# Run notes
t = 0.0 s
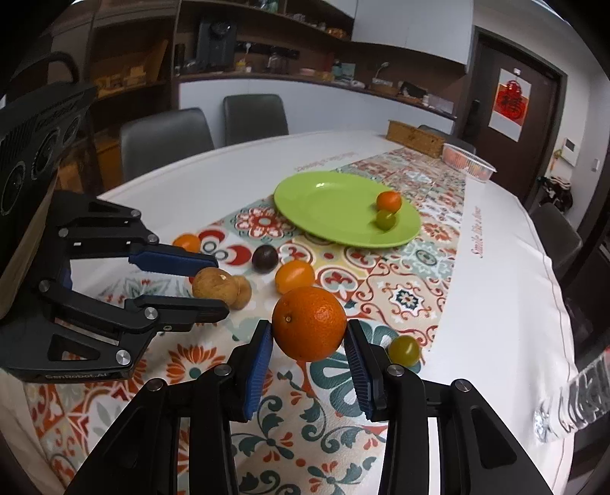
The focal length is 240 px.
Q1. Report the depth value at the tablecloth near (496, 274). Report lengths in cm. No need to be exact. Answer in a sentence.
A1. It's roughly 28 centimetres from the lens.

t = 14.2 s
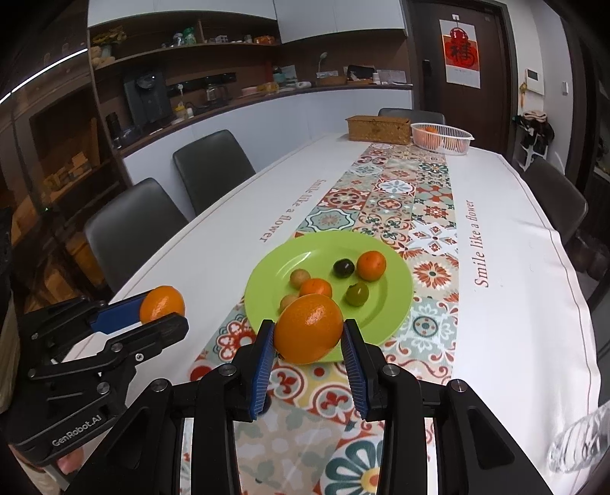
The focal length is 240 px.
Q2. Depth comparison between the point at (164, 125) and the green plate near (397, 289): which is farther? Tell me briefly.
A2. The point at (164, 125).

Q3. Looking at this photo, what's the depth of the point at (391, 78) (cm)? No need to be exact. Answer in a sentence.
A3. The camera is 141 centimetres from the point at (391, 78).

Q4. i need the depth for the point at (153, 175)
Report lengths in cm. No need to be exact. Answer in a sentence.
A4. It's about 80 centimetres away.

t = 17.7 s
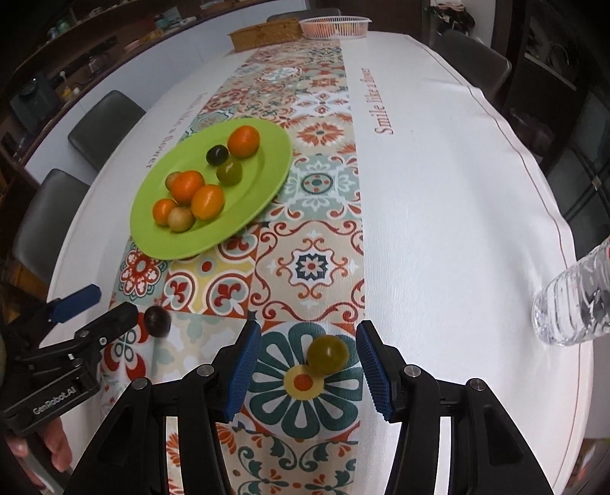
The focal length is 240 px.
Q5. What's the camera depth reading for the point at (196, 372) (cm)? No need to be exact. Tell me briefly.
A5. 7 centimetres, roughly.

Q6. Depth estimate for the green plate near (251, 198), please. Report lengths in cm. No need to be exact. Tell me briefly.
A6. Around 21 centimetres.

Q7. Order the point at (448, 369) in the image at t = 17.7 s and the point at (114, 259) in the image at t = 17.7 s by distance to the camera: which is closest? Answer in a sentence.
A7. That would be the point at (448, 369) in the image at t = 17.7 s.

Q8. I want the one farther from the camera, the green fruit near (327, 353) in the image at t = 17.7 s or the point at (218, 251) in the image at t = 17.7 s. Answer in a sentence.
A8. The point at (218, 251) in the image at t = 17.7 s sits farther back.

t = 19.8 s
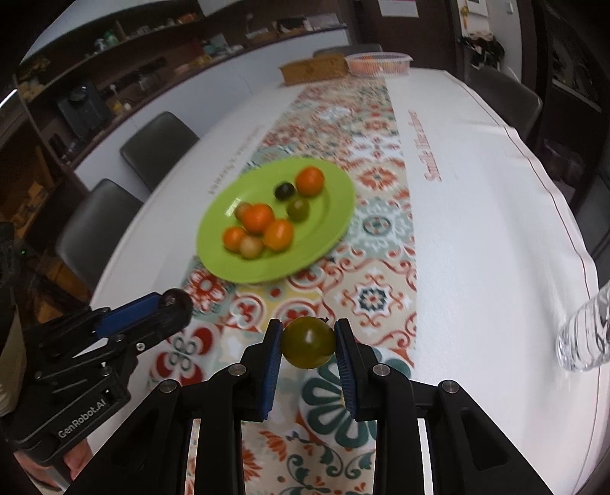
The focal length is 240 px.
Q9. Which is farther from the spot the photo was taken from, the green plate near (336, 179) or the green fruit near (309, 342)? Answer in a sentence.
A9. That would be the green plate.

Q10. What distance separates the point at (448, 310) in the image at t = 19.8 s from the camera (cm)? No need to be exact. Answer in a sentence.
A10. The camera is 19 centimetres from the point at (448, 310) in the image at t = 19.8 s.

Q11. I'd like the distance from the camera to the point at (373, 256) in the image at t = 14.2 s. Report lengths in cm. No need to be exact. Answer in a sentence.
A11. I'd estimate 30 centimetres.

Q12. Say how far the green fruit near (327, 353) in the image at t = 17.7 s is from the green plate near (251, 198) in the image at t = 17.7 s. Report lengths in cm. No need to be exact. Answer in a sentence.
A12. That's roughly 15 centimetres.

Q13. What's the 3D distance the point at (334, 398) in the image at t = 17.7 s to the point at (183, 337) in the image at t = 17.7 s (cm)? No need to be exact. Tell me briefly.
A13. Around 14 centimetres, point to point.

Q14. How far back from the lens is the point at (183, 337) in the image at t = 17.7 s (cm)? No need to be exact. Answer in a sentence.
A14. It's roughly 18 centimetres from the lens.

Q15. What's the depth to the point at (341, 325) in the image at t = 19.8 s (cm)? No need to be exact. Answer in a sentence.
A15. The point at (341, 325) in the image at t = 19.8 s sits about 11 centimetres away.

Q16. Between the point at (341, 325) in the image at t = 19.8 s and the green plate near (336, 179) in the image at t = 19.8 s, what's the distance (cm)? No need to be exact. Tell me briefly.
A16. ~23 centimetres

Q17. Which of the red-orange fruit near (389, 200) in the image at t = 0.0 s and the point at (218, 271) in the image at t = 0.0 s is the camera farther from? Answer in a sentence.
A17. The red-orange fruit near (389, 200) in the image at t = 0.0 s is more distant.

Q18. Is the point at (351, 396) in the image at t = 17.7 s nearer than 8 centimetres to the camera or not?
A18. no

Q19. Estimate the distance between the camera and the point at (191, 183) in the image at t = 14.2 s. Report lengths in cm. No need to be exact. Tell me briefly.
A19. Around 91 centimetres.

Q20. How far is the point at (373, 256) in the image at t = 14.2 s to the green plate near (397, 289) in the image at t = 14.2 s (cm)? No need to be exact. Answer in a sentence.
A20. It comes to 5 centimetres.

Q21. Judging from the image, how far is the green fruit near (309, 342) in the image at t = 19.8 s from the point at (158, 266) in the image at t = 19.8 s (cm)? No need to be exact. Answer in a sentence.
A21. It's about 34 centimetres.

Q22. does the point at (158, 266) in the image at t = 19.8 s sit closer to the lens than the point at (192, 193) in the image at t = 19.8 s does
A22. yes

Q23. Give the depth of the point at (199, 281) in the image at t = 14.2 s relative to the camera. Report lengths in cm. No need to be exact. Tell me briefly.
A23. Maybe 37 centimetres.

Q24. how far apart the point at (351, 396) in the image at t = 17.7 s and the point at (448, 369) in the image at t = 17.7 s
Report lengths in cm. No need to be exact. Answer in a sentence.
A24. My estimate is 8 centimetres.

